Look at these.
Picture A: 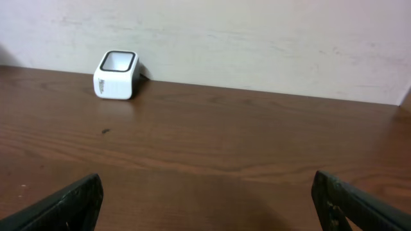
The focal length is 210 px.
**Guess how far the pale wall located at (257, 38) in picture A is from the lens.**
The depth is 53.7 cm.

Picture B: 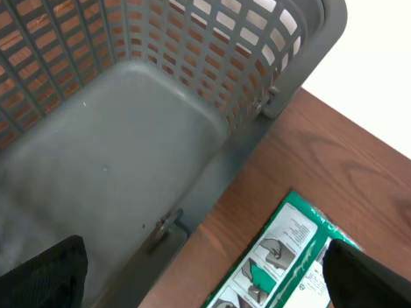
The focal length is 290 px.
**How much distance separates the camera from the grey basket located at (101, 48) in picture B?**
Looks like 43.4 cm.

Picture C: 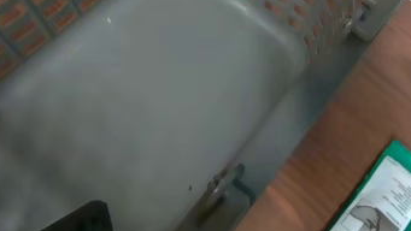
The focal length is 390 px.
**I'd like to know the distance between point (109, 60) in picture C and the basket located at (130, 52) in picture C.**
2.4 cm

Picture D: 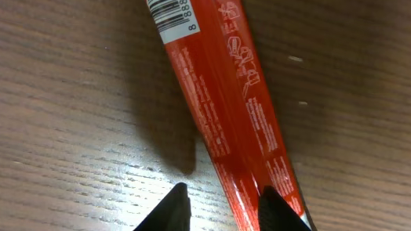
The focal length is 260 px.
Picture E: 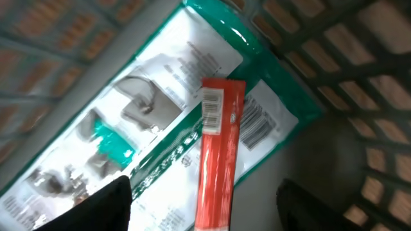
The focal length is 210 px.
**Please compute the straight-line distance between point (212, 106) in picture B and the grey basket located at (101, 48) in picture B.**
About 19.5 cm, straight-line.

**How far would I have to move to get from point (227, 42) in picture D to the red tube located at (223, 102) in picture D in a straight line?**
That's roughly 2.0 cm.

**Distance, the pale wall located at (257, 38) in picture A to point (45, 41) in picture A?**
The distance is about 58.6 cm.

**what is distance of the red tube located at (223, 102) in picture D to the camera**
Looks like 8.7 cm.

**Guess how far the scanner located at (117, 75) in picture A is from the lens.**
Estimated at 47.3 cm.

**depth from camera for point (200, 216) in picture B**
Approximately 17.3 cm.

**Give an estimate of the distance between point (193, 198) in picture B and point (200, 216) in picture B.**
It's about 1.2 cm.

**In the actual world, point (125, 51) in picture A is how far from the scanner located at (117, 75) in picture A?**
The distance is about 9.3 cm.

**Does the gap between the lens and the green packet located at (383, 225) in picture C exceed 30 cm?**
yep

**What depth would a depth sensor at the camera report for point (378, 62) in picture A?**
54.3 cm.

